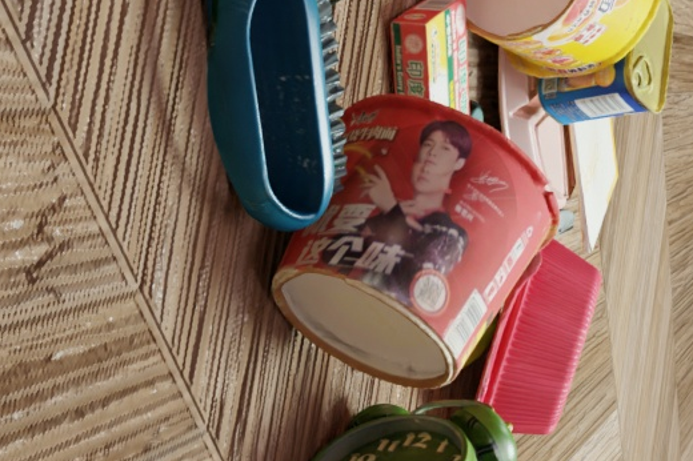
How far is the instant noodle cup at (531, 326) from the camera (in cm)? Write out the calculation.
Opposite edges: (572, 250), (512, 432)
Actual size: about 14.9 cm
Apparent size = sqrt((572 - 512)^2 + (432 - 250)^2) = 192 px
Focal length: about 1220 px
Depth = focal length * actual size / apparent size = 1220 * 14.9 / 192 = 94.7 cm
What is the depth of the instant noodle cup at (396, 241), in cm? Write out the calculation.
Opposite edges: (471, 116), (357, 370)
Actual size: about 14.9 cm
Apparent size = sqrt((471 - 357)^2 + (370 - 116)^2) = 278 px
Depth = focal length * actual size / apparent size = 1220 * 14.9 / 278 = 65.4 cm
